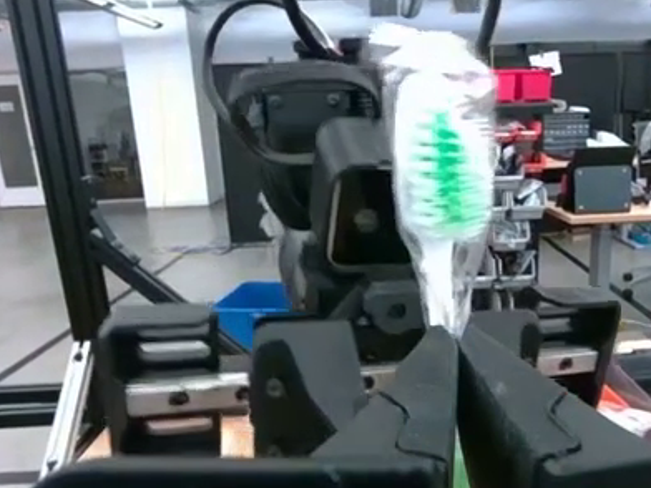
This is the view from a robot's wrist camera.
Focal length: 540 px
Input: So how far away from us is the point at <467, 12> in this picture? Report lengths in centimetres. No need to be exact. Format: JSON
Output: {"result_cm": 469}
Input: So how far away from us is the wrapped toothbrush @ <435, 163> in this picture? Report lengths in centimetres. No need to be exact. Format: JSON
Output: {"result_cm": 11}
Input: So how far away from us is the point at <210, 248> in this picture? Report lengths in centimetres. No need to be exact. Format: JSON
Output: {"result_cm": 461}
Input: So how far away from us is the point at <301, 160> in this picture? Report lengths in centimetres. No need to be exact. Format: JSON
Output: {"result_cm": 24}
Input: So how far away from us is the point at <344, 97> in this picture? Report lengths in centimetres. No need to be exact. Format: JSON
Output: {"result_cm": 24}
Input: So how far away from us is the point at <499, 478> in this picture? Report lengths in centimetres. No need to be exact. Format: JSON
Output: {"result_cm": 7}
